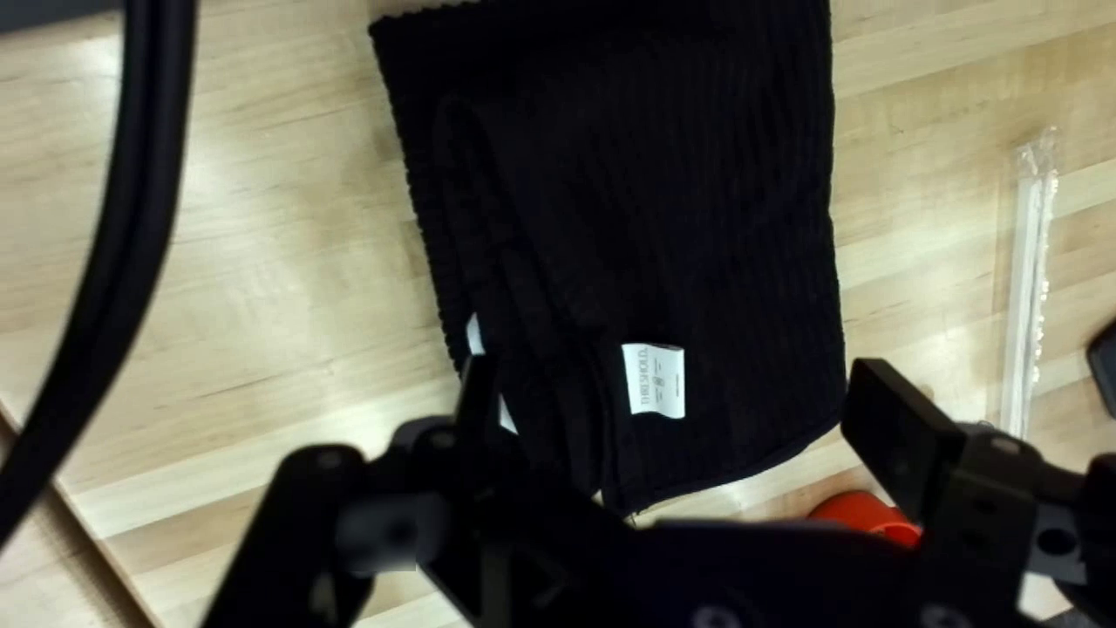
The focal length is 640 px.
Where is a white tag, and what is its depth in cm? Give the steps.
Position in the image: (652, 360)
Edges: (627, 381), (684, 381)
Apparent size = 684 - 627 = 57 px
Physical size ~ 2.7 cm
Depth = focal length * physical size / apparent size = 640 * 2.7 / 57 = 30.3 cm
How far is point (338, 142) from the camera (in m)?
0.259
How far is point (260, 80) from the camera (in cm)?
24.3
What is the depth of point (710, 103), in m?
0.257
